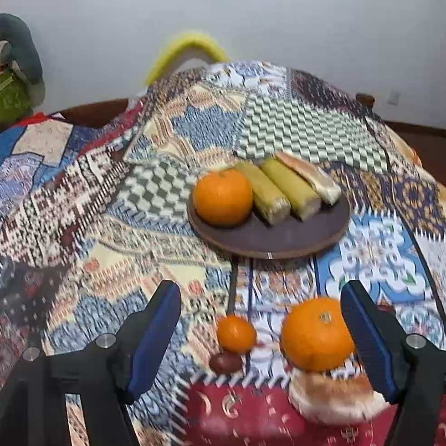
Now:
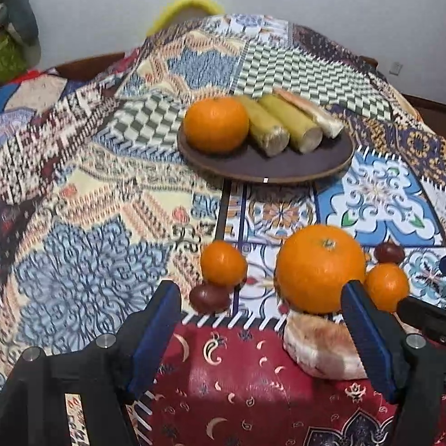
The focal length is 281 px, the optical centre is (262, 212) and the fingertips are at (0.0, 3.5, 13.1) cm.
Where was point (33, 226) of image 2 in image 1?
[62, 298]
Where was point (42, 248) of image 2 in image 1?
[73, 320]
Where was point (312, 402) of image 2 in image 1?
[313, 443]
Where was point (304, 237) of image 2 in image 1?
[305, 312]
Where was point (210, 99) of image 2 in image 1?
[216, 172]
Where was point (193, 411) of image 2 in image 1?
out of view
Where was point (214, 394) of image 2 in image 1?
[232, 439]
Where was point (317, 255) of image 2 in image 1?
[316, 328]
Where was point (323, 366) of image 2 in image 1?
[321, 415]
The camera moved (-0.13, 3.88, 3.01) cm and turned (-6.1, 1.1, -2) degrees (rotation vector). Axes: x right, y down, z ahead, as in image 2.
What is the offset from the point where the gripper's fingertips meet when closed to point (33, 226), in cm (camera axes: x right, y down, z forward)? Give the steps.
Match in image 1: (62, 298)
Lens distortion: too large to triangulate
Depth ≈ 17.4 cm
Right of the camera ≈ -18.8 cm
Down from the camera ≈ 1.2 cm
Offset = (right, down, depth) - fingertips = (-18.8, 1.2, 17.4) - (0.0, 3.5, 13.1) = (-18.8, -2.3, 4.3) cm
Is that point where the fingertips would close? no
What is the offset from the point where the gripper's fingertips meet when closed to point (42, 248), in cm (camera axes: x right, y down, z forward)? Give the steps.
Match in image 1: (73, 320)
Lens distortion: too large to triangulate
Depth ≈ 16.6 cm
Right of the camera ≈ -17.0 cm
Down from the camera ≈ 2.8 cm
Offset = (right, down, depth) - fingertips = (-17.0, 2.8, 16.6) - (0.0, 3.5, 13.1) = (-17.0, -0.7, 3.5) cm
Is that point where the fingertips would close? no
